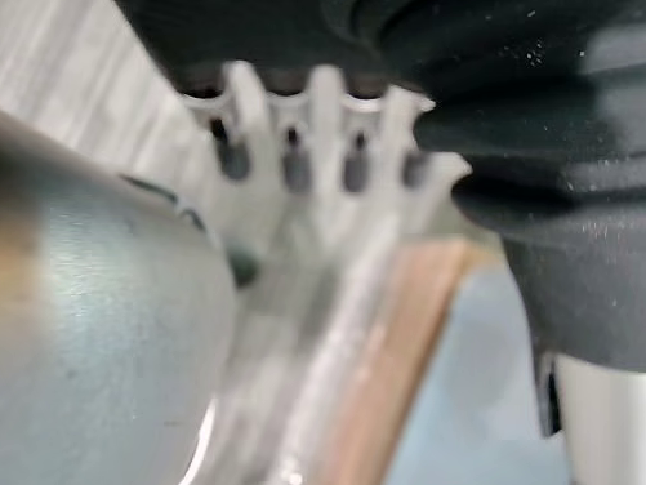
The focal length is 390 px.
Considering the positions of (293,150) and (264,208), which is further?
(264,208)

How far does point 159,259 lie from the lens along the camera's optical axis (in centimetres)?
8.7

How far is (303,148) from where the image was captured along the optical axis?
0.548 feet

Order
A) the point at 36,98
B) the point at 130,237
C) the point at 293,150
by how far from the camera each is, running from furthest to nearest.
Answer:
the point at 36,98, the point at 293,150, the point at 130,237

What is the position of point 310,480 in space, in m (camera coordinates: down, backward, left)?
(0.361, -0.575, 0.020)

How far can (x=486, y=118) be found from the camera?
2.45 inches

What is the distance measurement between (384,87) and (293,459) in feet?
1.963

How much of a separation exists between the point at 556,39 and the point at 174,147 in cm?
56.8

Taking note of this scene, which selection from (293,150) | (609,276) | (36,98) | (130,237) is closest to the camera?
(609,276)

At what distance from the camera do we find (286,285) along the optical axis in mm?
587

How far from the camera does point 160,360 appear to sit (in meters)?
0.115

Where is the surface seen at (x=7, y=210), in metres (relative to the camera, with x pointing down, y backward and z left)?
(-0.007, -0.089, 0.073)

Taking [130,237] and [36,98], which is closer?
[130,237]

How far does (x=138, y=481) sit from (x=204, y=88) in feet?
0.394

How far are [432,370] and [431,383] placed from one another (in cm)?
1.5

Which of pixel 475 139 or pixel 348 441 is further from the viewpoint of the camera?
pixel 348 441

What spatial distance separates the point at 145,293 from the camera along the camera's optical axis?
9.8 centimetres

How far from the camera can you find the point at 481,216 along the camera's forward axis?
76 millimetres

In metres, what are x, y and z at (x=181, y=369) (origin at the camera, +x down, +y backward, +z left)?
(0.042, -0.124, 0.046)

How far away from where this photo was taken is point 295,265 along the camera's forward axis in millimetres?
591

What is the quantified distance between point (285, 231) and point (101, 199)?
47.4cm

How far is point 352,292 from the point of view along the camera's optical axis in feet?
2.015
